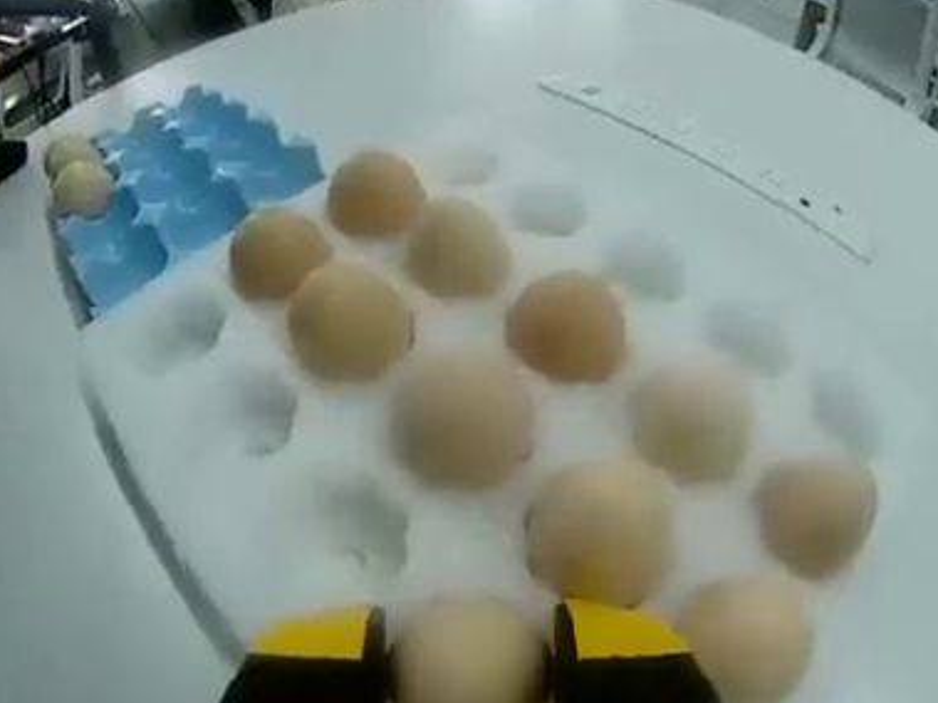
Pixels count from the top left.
object width the brown egg located at [565, 320]:
0.040 m
distance from the blue egg tray located at [196, 162] to the brown egg located at [565, 320]:
0.233 m
proximity winner the brown egg located at [565, 320] vs the blue egg tray located at [196, 162]:
The brown egg
